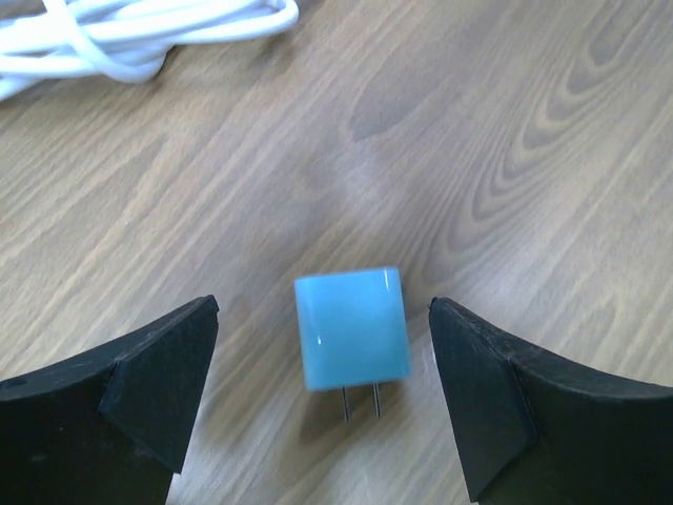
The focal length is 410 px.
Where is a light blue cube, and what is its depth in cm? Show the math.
Position in the image: (352, 329)
Opposite edges: (301, 351), (407, 338)
Size in the image = √((407 - 301)² + (351 - 338)²) = 107 px
Actual size ≈ 4.0 cm
Depth = focal length × actual size / size in the image = 410 × 4.0 / 107 = 15.3 cm
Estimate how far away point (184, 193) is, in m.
0.185
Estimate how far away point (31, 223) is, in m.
0.177
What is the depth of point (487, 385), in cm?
9.6
